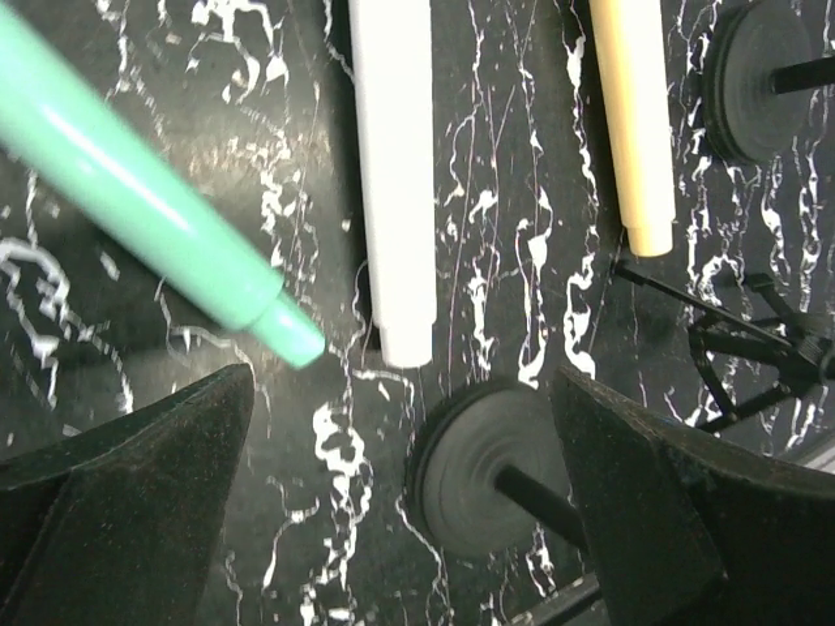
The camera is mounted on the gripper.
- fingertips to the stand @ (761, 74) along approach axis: 0.269 m
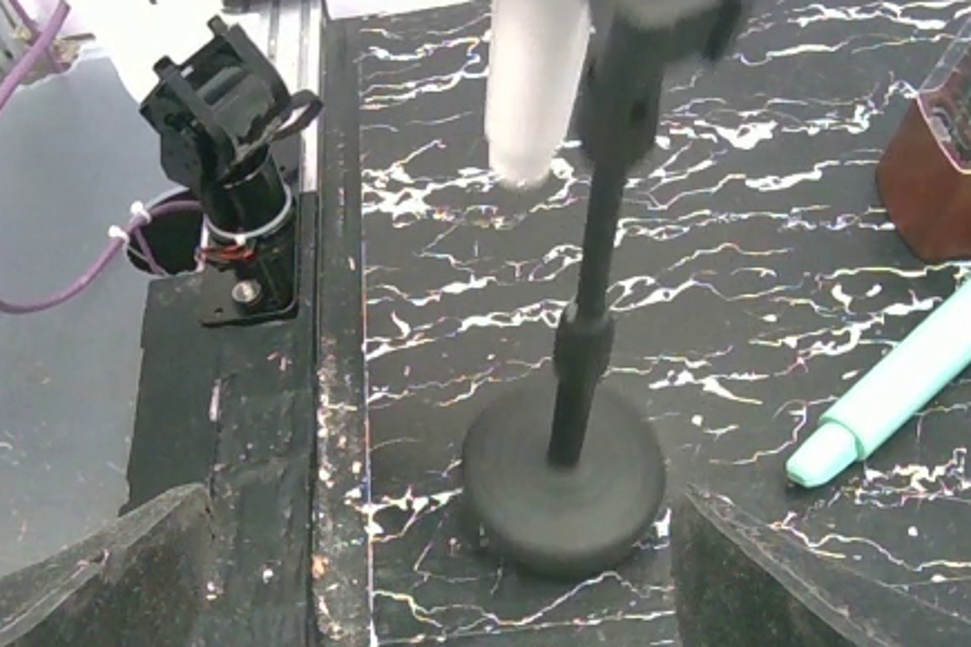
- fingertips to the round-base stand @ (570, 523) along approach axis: 0.157 m
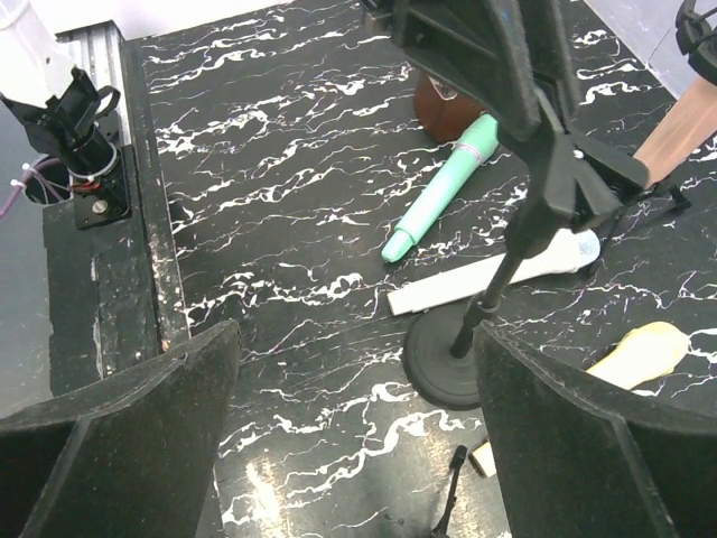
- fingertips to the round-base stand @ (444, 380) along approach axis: 0.121 m
